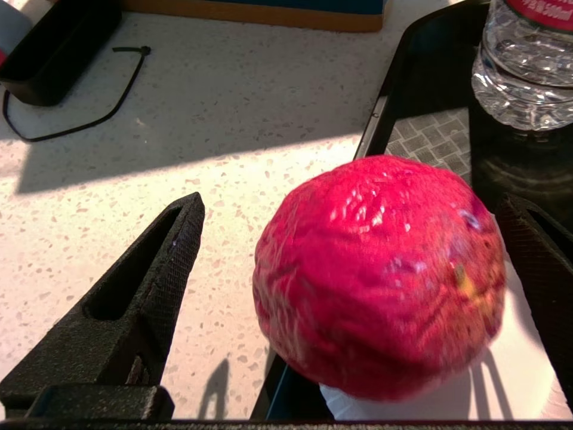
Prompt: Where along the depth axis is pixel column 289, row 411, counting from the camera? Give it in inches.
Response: About 6.1in.

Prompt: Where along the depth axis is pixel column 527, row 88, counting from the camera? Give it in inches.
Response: About 6.9in.

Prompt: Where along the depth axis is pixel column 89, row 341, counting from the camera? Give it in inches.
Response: About 2.9in.

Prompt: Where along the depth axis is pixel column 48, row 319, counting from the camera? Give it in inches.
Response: About 7.8in.

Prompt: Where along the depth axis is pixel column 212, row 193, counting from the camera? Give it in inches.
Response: About 8.5in.

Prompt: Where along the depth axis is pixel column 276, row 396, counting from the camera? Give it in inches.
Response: About 6.2in.

